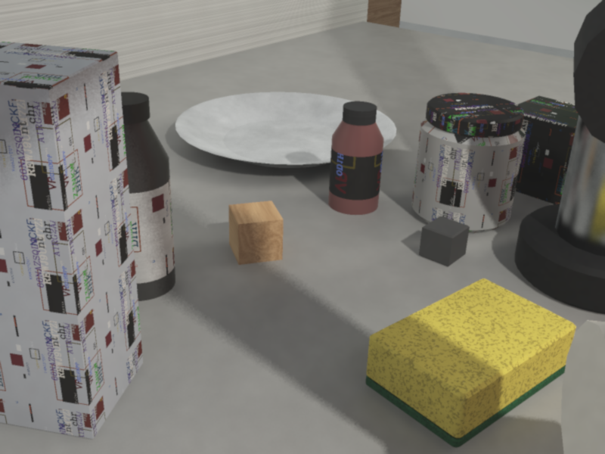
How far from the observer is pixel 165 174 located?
501mm

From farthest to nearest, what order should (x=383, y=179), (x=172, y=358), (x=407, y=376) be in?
(x=383, y=179) → (x=172, y=358) → (x=407, y=376)

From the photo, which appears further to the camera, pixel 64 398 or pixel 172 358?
pixel 172 358

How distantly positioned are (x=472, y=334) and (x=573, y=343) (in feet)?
0.411

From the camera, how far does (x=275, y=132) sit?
84.6cm

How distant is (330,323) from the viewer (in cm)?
50.8

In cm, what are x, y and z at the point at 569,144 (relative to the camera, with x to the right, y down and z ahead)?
(24.7, -7.6, 67.0)

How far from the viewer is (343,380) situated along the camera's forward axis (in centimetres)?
45.3

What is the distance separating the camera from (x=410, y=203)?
691 mm

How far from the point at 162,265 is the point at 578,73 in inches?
12.28

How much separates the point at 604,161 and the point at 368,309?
196 millimetres

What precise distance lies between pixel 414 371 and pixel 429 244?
195mm

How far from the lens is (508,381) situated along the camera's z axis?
414mm

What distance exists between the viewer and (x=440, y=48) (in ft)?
4.192

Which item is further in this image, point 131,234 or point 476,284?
point 476,284

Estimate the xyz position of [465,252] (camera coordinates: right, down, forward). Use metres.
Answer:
(0.135, 0.021, 0.601)

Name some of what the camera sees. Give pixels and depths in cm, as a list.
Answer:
- box (64, 240): 34.4 cm
- sponge (468, 359): 41.5 cm

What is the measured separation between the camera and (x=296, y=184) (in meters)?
0.724
